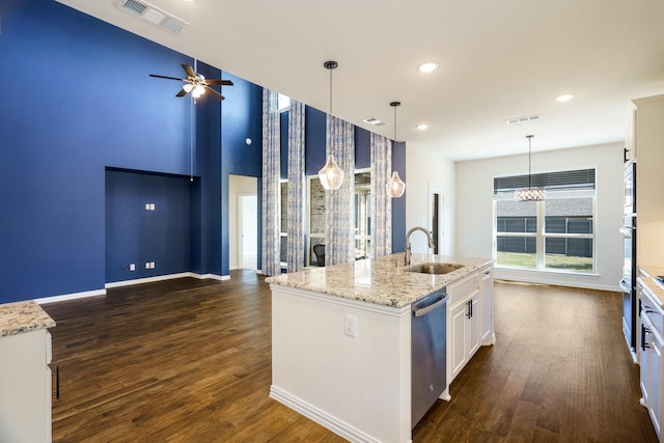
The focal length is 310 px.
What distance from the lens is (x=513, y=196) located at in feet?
23.5

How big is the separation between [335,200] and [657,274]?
4752 millimetres

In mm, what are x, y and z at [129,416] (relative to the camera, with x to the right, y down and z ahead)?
(-1414, 1360, 2174)

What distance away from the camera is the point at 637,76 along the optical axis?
10.4ft

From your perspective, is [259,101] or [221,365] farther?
[259,101]

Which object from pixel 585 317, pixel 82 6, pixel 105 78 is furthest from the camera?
pixel 105 78

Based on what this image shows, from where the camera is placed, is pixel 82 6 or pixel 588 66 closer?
pixel 82 6

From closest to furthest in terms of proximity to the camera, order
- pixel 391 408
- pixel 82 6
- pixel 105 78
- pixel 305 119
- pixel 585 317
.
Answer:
pixel 391 408
pixel 82 6
pixel 585 317
pixel 105 78
pixel 305 119

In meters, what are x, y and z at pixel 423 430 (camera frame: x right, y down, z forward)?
(0.60, 1.36, 2.03)

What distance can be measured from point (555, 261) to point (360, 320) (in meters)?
6.71

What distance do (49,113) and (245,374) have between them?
536 cm

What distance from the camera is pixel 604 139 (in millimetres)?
5730

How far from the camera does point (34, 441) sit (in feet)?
4.01

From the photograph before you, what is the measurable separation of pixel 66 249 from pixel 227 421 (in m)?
4.92

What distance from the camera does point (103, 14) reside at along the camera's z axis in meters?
2.22

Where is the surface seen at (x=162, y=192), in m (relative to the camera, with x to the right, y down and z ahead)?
(-3.78, -0.65, 6.94)

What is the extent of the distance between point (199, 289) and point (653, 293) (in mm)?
6142

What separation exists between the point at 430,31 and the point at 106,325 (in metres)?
4.85

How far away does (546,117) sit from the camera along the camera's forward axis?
4.48m

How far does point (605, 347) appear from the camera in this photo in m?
3.37

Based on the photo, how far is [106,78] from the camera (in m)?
5.57

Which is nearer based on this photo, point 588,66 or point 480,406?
point 480,406

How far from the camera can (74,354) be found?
3137 mm
